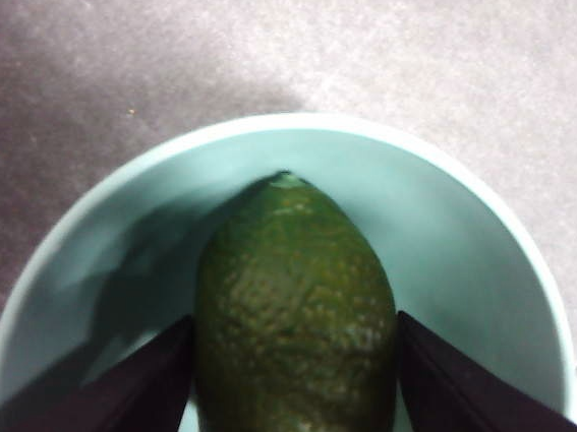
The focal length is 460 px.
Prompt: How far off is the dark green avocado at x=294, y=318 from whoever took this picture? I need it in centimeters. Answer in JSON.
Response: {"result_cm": 8.9}

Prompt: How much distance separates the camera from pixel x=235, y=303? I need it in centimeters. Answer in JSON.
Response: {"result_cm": 9.3}

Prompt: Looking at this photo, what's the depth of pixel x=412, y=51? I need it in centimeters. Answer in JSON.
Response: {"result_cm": 17.0}

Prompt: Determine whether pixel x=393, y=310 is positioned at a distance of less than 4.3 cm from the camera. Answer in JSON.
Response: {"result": false}

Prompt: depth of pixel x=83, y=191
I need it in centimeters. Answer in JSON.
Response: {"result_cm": 14.3}

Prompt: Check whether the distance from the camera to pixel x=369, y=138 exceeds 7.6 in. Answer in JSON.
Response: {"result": false}

